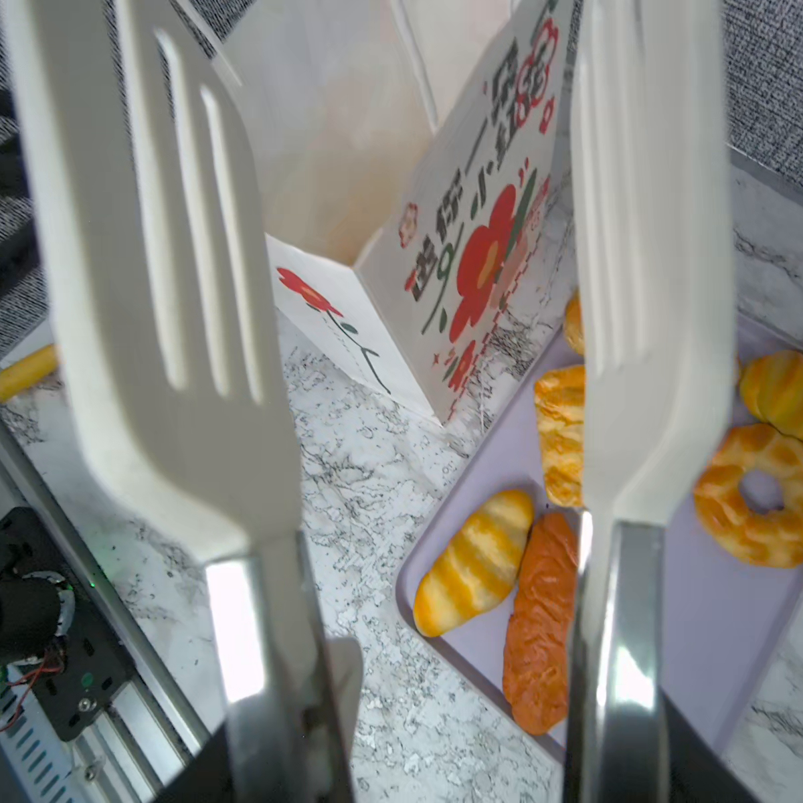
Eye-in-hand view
Horizontally, is the gripper to the left or right of the lilac tray at (728, 603) in the frame?
left
What's the sideways direction that gets the gripper in line with the orange-brown bread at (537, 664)?
right
Which way in the image should the gripper move, vertically, to back off from the orange-brown bread? Reply with up or down.
up
If the gripper were moved 220 mm forward, would its fingertips pass beyond the orange-brown bread?
Yes
